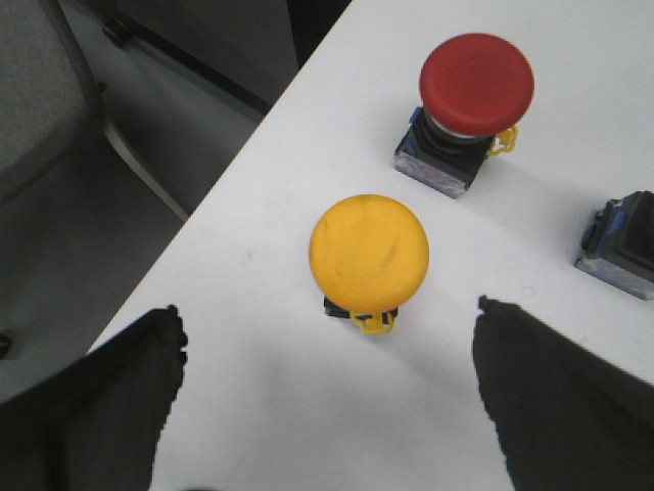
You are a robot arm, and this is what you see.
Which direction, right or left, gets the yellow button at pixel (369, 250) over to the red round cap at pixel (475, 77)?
Right
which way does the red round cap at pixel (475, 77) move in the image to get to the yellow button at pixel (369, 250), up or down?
Down
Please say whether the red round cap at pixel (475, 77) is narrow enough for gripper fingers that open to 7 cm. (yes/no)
Yes
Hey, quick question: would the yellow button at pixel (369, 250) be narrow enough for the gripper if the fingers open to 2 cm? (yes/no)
No
